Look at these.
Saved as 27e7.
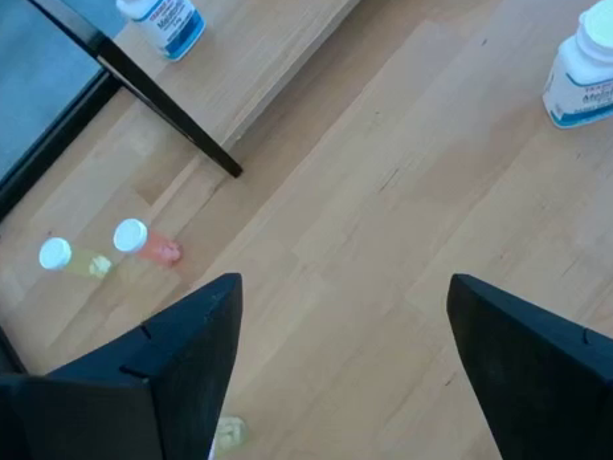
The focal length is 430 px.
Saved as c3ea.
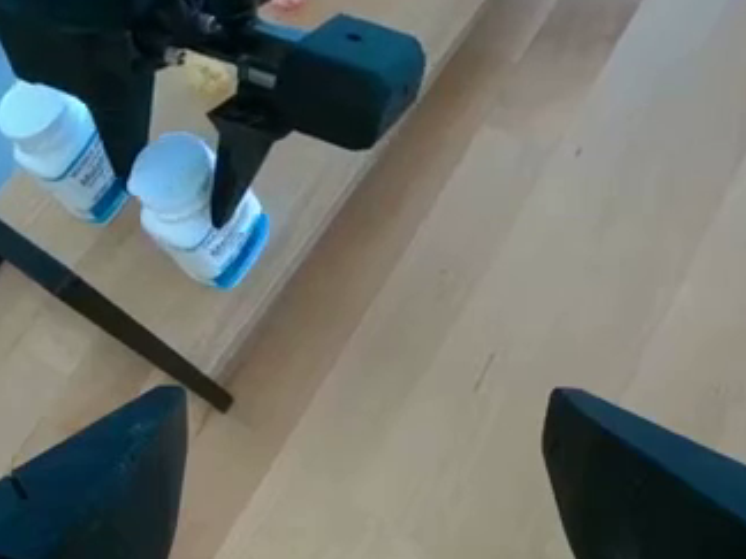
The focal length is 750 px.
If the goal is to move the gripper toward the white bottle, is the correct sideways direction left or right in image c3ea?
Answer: Left
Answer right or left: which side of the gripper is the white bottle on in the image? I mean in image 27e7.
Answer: Right
